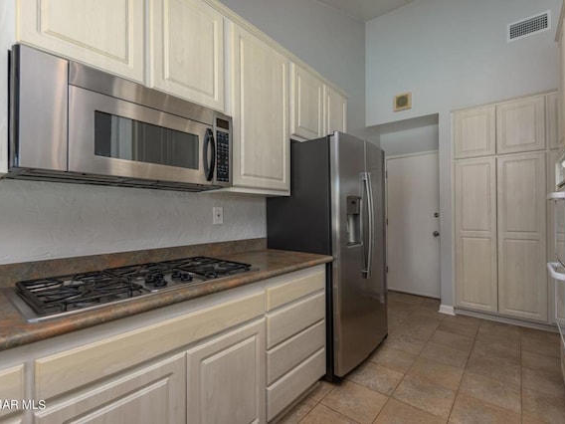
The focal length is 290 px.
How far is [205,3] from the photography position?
1573 millimetres

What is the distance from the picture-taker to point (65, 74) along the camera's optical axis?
3.56ft

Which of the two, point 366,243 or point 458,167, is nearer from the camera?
point 366,243

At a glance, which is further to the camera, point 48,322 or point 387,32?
point 387,32

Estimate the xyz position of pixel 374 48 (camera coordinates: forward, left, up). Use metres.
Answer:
(3.97, -1.29, 2.27)

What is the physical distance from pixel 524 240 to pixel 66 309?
367cm

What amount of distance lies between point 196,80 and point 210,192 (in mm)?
675

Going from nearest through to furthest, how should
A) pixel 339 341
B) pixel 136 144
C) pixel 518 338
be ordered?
pixel 136 144, pixel 339 341, pixel 518 338

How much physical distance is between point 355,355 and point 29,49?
2.38 metres

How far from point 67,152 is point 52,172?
132mm

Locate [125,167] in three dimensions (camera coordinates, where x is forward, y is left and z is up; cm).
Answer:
(125, 66, 19)

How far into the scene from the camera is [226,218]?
214 cm

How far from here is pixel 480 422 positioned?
1586 millimetres

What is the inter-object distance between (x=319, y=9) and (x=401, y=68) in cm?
129

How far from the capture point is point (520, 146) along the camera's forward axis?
285cm

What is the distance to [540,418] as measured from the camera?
160cm

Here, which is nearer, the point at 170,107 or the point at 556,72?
the point at 170,107

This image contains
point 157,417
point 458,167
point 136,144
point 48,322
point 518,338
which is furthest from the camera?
point 458,167

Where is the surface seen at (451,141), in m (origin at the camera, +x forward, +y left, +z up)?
(3.25, -1.94, 0.80)

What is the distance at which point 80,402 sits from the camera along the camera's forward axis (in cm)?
90

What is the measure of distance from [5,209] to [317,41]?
3.20 metres

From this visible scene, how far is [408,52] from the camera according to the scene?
12.0 feet

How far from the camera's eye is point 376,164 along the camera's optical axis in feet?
7.85
